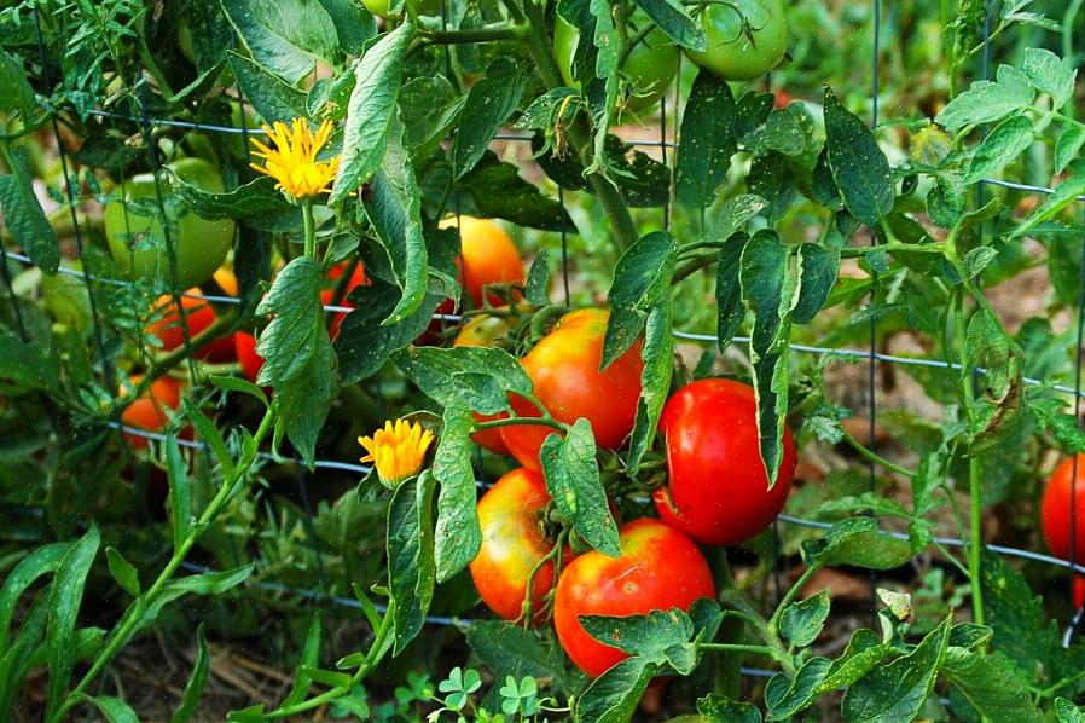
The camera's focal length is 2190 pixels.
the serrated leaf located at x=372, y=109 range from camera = 88.1 cm
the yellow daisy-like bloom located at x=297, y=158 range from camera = 93.2 cm
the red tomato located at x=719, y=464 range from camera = 100.1 cm
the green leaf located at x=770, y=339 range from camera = 93.1 cm
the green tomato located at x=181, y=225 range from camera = 116.6 cm
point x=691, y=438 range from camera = 100.4 cm
